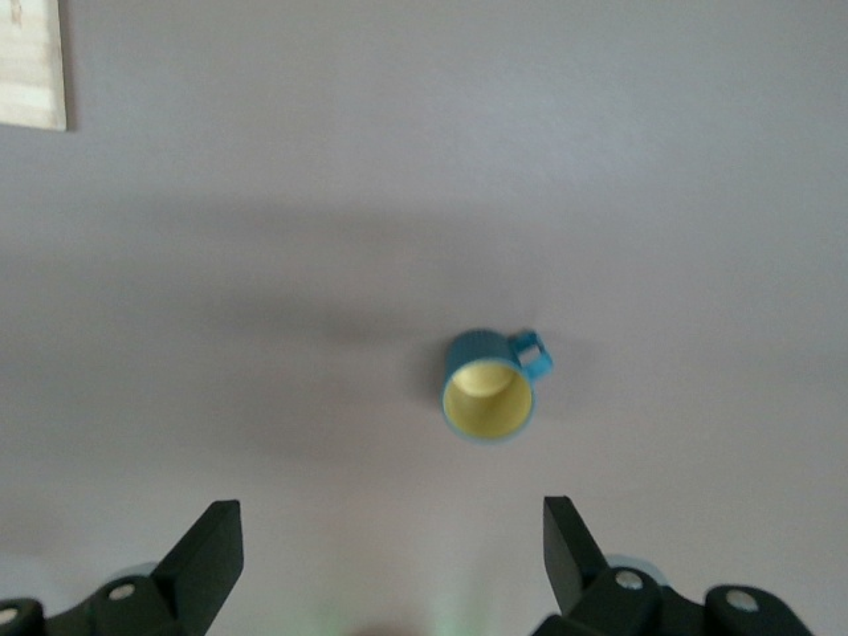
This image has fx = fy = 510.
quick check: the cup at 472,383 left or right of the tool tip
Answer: right
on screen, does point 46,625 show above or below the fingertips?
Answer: below
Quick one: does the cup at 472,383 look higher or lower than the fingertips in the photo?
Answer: higher
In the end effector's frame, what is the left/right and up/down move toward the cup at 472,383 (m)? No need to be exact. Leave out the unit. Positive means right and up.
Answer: [0.06, -0.05]
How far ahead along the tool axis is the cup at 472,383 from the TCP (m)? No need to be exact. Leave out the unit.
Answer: 0.37
